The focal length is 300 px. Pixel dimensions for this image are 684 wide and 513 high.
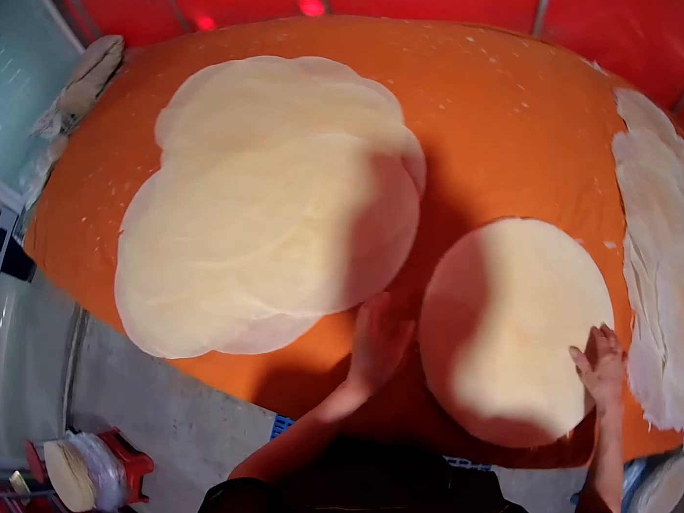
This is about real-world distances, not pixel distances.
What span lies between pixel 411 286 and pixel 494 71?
0.658 meters

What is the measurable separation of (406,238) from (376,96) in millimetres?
364

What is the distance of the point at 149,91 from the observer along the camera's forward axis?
2.686 ft

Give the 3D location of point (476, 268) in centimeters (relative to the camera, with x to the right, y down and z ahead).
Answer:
(21.6, 1.9, 44.9)

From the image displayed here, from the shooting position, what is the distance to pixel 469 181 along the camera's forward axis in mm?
524

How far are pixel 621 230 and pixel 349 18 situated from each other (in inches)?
42.97

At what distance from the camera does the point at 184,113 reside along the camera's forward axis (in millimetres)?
685

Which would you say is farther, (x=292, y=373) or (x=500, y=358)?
(x=292, y=373)

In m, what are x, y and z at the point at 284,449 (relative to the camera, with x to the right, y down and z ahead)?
(-0.077, 0.249, 0.324)

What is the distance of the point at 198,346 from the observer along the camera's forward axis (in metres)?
0.479

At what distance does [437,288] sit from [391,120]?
37.6 cm

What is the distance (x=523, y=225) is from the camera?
46.9 cm

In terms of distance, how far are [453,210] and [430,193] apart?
0.181ft

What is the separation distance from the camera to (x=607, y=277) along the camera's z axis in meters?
0.419

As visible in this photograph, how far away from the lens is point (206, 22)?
3.250ft

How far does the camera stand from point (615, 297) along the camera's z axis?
0.404 meters

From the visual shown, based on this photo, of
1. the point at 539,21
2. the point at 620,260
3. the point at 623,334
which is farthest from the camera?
the point at 539,21

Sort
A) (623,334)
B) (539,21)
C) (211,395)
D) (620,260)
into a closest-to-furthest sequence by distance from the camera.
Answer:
(623,334) → (620,260) → (539,21) → (211,395)

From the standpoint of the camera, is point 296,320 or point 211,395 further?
point 211,395

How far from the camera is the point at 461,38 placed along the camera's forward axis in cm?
70.7

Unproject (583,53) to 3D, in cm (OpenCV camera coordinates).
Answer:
(91.0, -77.8, 64.9)

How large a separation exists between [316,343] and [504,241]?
0.360 meters

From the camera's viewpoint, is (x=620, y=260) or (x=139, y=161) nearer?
(x=620, y=260)
